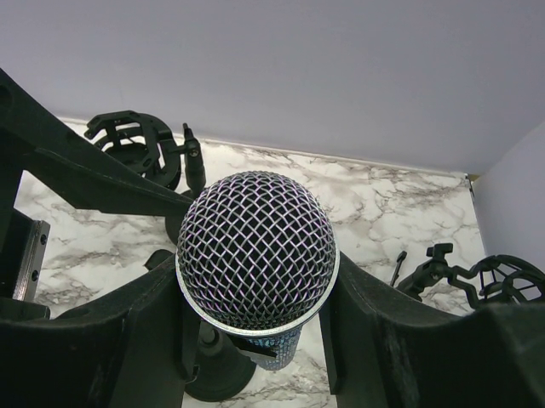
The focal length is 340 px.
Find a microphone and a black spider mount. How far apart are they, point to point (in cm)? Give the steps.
Microphone: at (258, 251), depth ≈ 8.6 cm
Black spider mount: at (123, 127), depth ≈ 36.4 cm
Difference across the image ≈ 18.9 cm
Depth difference = 36.4 - 8.6 = 27.8 cm
Total distance = √(difference across the image² + depth difference²) = √(18.9² + 27.8²) = 33.6 cm
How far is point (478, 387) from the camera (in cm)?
2.9
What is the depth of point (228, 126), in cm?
59.1
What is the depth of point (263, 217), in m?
0.090
